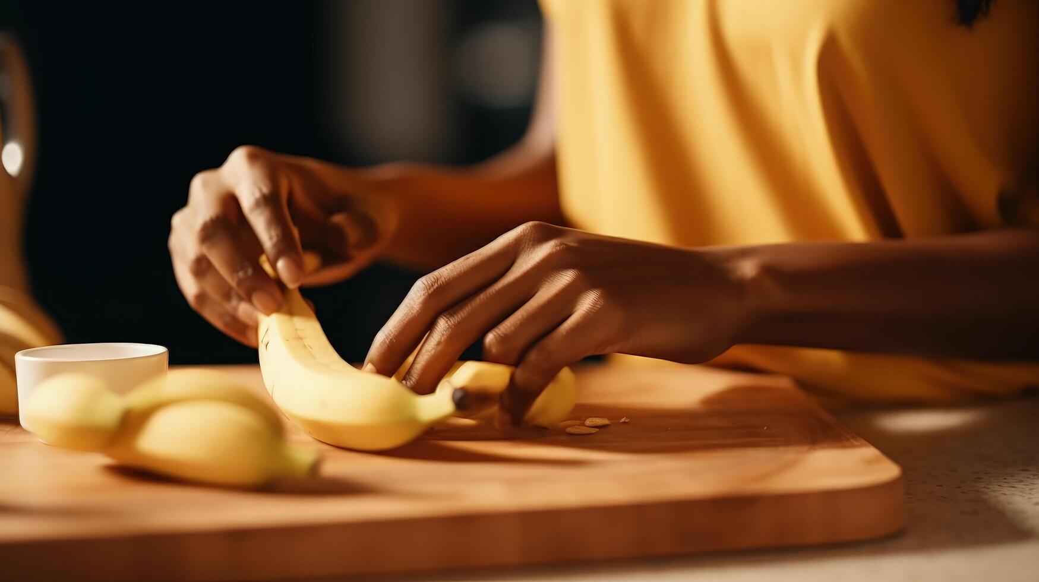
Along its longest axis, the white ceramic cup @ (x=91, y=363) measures 0.070 m.
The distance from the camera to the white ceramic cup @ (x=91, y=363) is 0.599 m.
